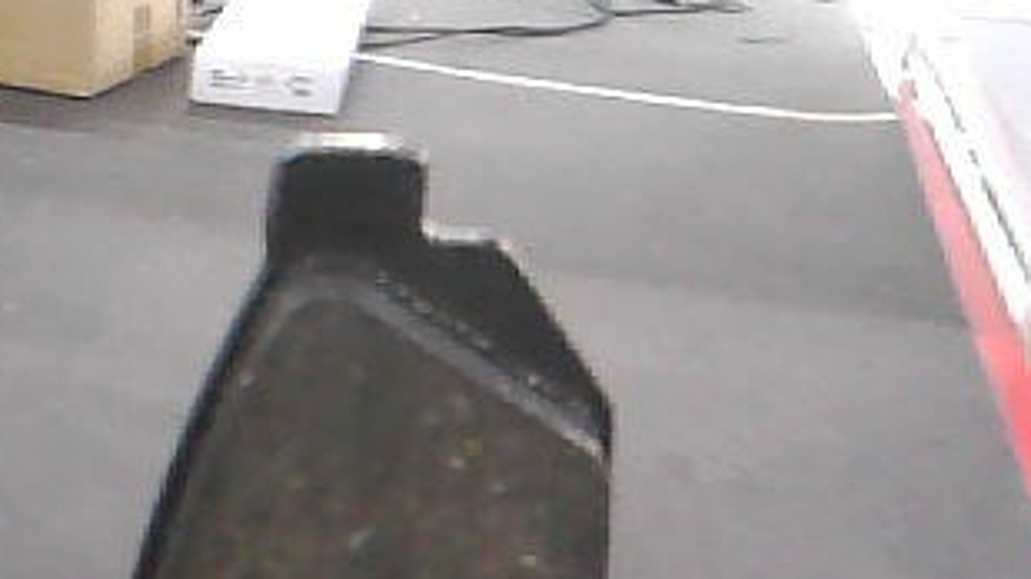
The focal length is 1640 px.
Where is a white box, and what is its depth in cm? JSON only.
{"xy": [281, 41], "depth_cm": 160.1}
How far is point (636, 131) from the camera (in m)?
1.594
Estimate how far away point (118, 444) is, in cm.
86.6
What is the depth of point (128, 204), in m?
1.245
